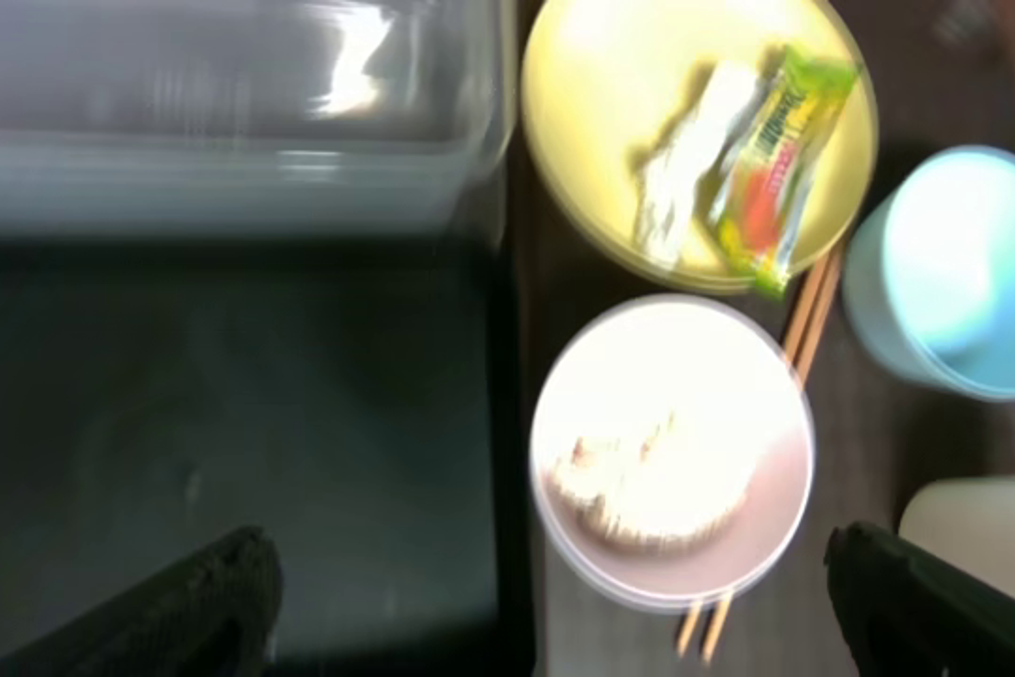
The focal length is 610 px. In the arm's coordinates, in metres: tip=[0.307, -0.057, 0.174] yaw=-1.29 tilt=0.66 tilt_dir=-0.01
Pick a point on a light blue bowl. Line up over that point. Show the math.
Light blue bowl: pixel (968, 279)
Going straight down, the gripper lands at: (456, 485)
Offset right in the picture ≈ 0.276 m
Offset up in the picture ≈ 0.111 m
Picture right, in the arm's axes = (cos(yaw), sin(yaw)) = (cos(-1.29), sin(-1.29)) = (0.277, -0.961)
Picture up, in the arm's axes = (-sin(yaw), cos(yaw)) = (0.961, 0.277)
Move = offset right × picture right + offset up × picture up = 0.276 × (0.277, -0.961) + 0.111 × (0.961, 0.277) = (0.183, -0.234) m
Target = tip + move = (0.307, -0.057) + (0.183, -0.234) = (0.490, -0.291) m
Distance to move = √(0.183² + (-0.234)²) = 0.297 m
Already lined up (within 0.02 m)? 0.297 ≥ 0.02, so no
